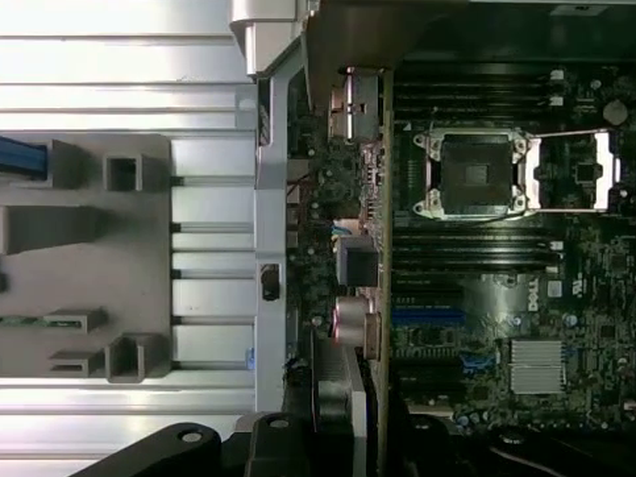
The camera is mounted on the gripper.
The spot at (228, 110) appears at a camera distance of 44.0 cm.
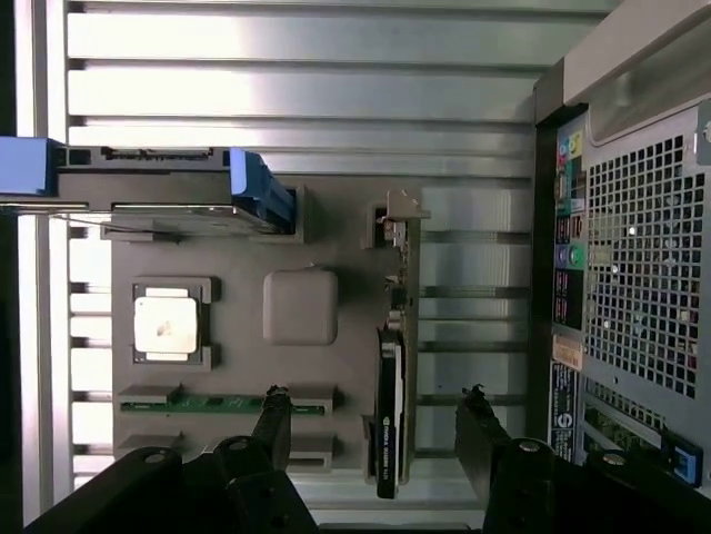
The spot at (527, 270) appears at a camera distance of 31.8 cm.
